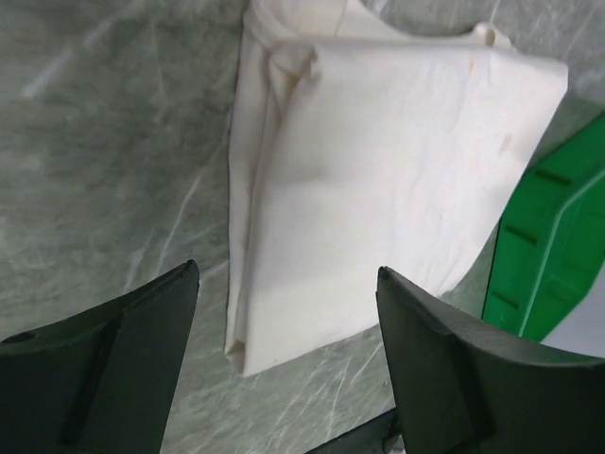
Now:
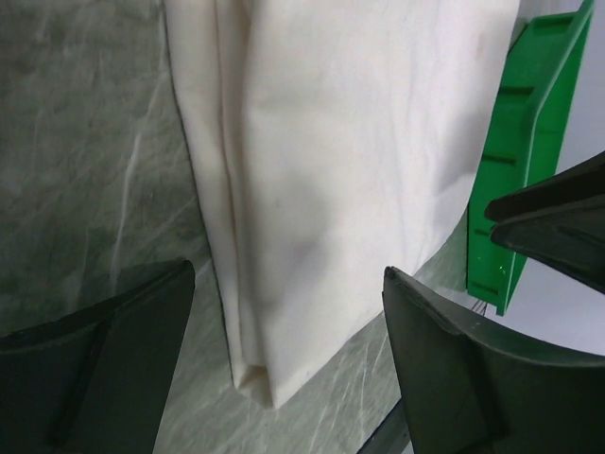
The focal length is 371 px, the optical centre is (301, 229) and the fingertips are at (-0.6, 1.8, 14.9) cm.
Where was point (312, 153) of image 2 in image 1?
[311, 210]
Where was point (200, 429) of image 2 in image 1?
[192, 373]
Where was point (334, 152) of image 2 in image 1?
[331, 212]
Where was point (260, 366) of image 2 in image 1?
[242, 342]
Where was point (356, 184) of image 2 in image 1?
[348, 237]
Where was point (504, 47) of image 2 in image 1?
[529, 148]
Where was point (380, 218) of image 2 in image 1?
[366, 265]
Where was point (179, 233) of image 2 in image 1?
[210, 239]
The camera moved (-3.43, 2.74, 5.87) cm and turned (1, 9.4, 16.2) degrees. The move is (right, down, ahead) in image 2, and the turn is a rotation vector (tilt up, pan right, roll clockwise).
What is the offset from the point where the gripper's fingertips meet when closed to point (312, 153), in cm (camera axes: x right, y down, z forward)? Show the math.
Same point in image 1: (311, 210)
Lens distortion: small
Without the rotation = (311, 210) rotated by (-1, -9.4, -16.2) degrees = (246, 223)
Disparity in y = 223 - 153 = 70 px
Pixels from centre = 223 - 229 = -6 px
Depth = (focal length * move down - pixels from centre * move ahead) / disparity = (371 * 2.74 - (-6) * 5.87) / 70 = (1016.54 - (-35.22)) / 70 = 1051.76 / 70 = 15.0 cm
Right of the camera = (x - centre x) * depth / focal length = (312 - 301) * 15.0 / 371 = 0.4 cm
Down from the camera = (y - centre y) * depth / focal length = (153 - 229) * 15.0 / 371 = -3.1 cm
Offset = (right, down, depth) - fingertips = (0.4, -3.1, 15.0) - (-0.6, 1.8, 14.9) = (1.0, -4.9, 0.1) cm
If I closed now, would that point be between the fingertips? no
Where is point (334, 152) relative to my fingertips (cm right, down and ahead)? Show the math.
Same point in image 1: (331, 212)
Lens distortion: small
Without the rotation = (331, 212) rotated by (-1, -9.4, -16.2) degrees = (266, 219)
Disparity in x = 266 - 334 = -68 px
Pixels from centre = 266 - 301 = -35 px
Depth = (focal length * move right - pixels from centre * move ahead) / disparity = (371 * (-3.43) - (-35) * 5.87) / (-68) = (-1272.53 - (-205.45)) / (-68) = -1067.08 / (-68) = 15.7 cm
Right of the camera = (x - centre x) * depth / focal length = (334 - 301) * 15.7 / 371 = 1.4 cm
Down from the camera = (y - centre y) * depth / focal length = (152 - 229) * 15.7 / 371 = -3.3 cm
Offset = (right, down, depth) - fingertips = (1.4, -3.3, 15.7) - (-0.6, 1.8, 14.9) = (2.0, -5.1, 0.8) cm
If I closed now, would that point be between the fingertips? no
